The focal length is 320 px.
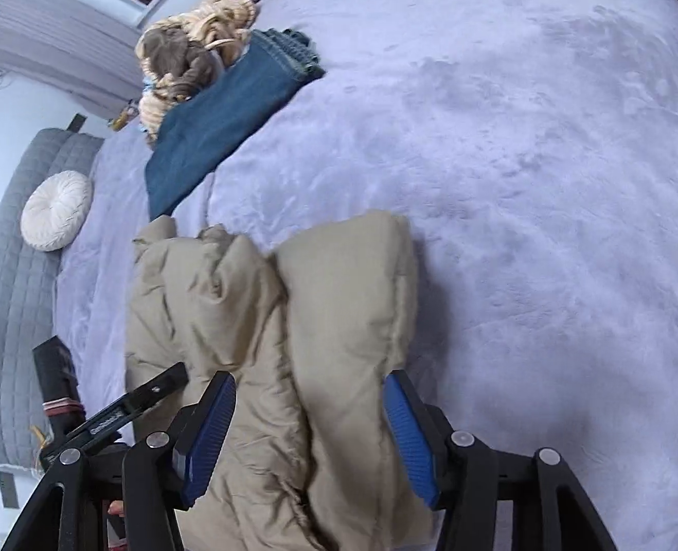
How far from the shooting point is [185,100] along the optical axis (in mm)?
548

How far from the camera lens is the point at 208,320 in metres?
0.190

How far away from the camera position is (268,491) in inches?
5.81

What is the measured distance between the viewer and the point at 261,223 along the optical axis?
37.0 cm

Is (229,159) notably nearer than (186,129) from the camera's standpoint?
Yes

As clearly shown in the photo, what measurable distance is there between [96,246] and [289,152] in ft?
2.927

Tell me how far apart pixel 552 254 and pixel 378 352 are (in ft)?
0.472

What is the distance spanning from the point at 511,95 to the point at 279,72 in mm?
350

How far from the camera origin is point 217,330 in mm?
190

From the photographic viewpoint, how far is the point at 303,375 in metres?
0.172

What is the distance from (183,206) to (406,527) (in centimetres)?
53.7

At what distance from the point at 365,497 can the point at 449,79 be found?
342mm

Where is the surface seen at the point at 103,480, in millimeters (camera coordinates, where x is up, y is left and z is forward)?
(-54, 62, 54)

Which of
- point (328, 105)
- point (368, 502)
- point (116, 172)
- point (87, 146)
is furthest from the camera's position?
point (87, 146)

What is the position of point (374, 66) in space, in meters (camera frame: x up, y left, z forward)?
(0.268, -0.052, 0.341)

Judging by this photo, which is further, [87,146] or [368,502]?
[87,146]

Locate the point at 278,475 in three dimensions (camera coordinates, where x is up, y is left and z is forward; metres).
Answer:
(-0.112, 0.032, 0.151)

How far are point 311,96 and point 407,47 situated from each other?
0.148m

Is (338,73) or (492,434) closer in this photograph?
(492,434)

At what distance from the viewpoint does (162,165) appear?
554 millimetres

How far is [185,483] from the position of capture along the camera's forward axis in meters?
0.059

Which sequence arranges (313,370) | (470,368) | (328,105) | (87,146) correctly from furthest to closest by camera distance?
1. (87,146)
2. (328,105)
3. (470,368)
4. (313,370)

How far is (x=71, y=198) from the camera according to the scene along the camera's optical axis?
0.877 meters
